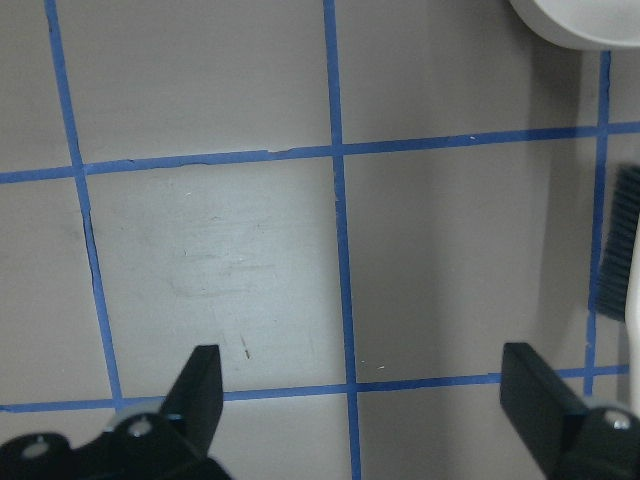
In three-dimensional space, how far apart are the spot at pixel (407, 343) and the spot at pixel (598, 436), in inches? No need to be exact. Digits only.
15
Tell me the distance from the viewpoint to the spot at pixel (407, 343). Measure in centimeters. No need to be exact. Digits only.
46
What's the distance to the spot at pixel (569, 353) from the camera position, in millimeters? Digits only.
463
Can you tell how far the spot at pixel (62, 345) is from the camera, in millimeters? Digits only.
461
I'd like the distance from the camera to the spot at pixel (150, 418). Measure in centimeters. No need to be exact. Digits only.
10
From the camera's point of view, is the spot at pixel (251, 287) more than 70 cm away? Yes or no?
No.
